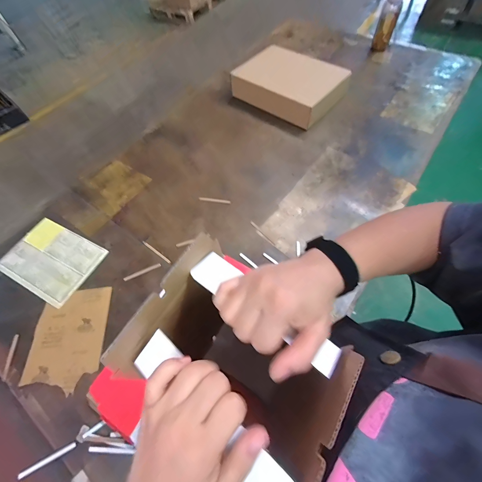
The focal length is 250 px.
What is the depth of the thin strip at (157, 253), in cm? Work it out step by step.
Edges: (142, 241), (171, 263)
Actual size ≈ 9.7 cm
Size in the image = √((171 - 142)² + (263 - 241)²) = 36 px
Depth = focal length × actual size / size in the image = 250 × 9.7 / 36 = 67.4 cm
